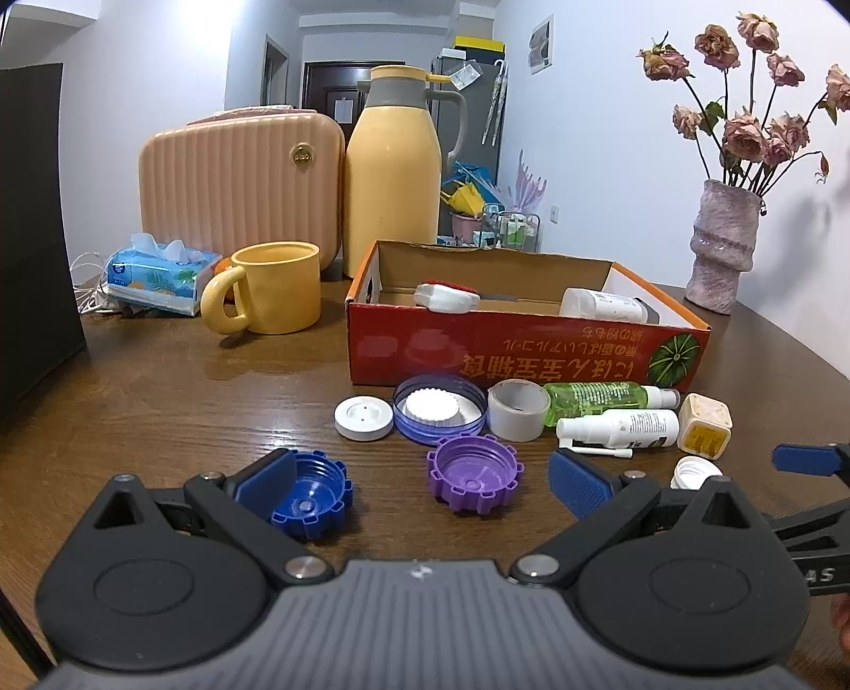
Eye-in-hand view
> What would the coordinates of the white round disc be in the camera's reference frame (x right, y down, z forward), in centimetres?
(-4.0, 4.3, 26.3)
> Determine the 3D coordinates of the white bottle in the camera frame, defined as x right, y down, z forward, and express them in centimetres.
(17.2, -4.7, 34.6)
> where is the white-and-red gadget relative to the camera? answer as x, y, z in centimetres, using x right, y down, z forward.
(1.3, -3.4, 23.6)
